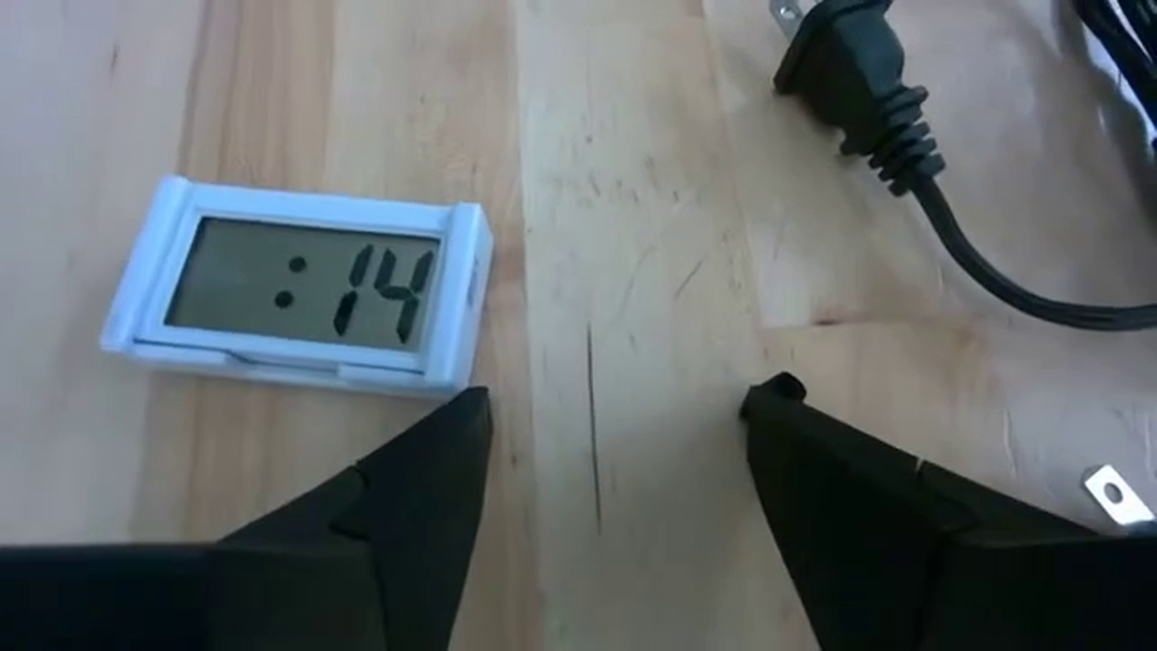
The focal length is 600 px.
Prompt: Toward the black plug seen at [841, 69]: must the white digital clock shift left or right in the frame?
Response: right

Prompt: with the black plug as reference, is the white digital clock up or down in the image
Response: down

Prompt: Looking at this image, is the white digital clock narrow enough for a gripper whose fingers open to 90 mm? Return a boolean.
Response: true

